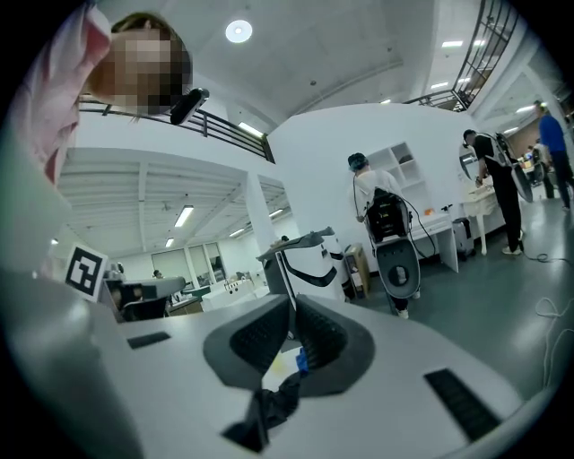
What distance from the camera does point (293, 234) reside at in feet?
17.31

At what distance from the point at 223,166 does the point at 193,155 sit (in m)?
0.46

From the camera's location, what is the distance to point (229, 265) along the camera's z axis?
593.0 centimetres

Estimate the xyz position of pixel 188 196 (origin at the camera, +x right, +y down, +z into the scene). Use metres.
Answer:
(-2.143, -0.656, 2.438)

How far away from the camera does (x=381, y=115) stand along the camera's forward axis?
5.345 ft

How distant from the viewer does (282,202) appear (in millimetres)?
4824

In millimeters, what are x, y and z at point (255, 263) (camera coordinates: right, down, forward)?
(-1836, 1853, 6845)

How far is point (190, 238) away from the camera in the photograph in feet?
15.39

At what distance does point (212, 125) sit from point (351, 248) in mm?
3193

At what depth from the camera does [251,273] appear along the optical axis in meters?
6.55

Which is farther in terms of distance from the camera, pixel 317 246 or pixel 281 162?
pixel 281 162

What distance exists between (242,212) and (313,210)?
2.91 m

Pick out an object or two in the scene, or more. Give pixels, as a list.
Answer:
- umbrella (268, 403)

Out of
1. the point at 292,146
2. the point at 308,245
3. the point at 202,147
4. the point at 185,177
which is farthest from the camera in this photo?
the point at 292,146

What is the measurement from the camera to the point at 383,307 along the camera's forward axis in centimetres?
121.7

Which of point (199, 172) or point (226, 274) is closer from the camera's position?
point (199, 172)

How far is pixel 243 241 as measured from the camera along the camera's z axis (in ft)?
22.04

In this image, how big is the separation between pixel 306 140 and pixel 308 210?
1.44m
